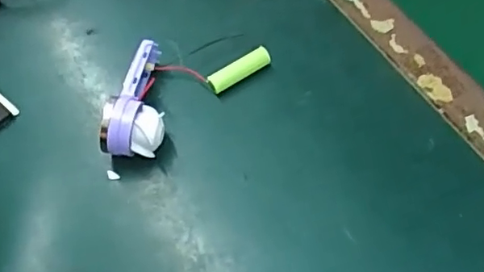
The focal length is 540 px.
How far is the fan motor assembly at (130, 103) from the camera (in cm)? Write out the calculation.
Edges: (143, 40), (143, 157)
Actual size ≈ 8.3 cm
Apparent size = 157 − 40 = 117 px
Distance from the camera = focal length × actual size / apparent size = 540 × 8.3 / 117 = 38.3 cm
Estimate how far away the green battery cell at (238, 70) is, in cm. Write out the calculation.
Edges: (210, 87), (269, 53)
Actual size ≈ 5.1 cm
Apparent size = √((269 − 210)² + (87 − 53)²) = 68 px
Distance from the camera = focal length × actual size / apparent size = 540 × 5.1 / 68 = 40.5 cm
